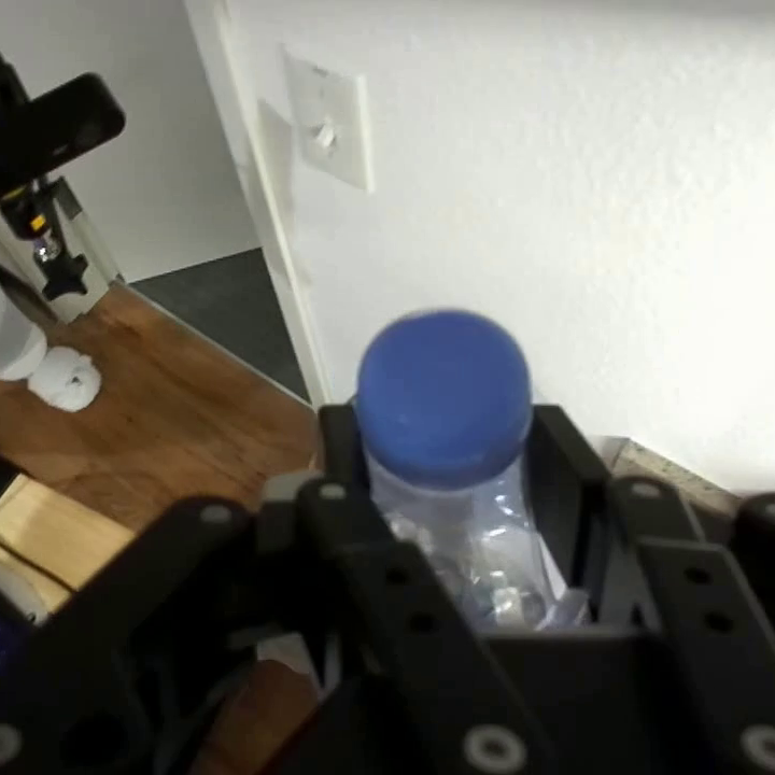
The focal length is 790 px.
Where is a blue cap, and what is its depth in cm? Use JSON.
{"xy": [446, 372], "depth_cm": 14.9}
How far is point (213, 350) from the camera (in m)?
1.993
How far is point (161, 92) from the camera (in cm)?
160.2
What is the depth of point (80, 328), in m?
2.104
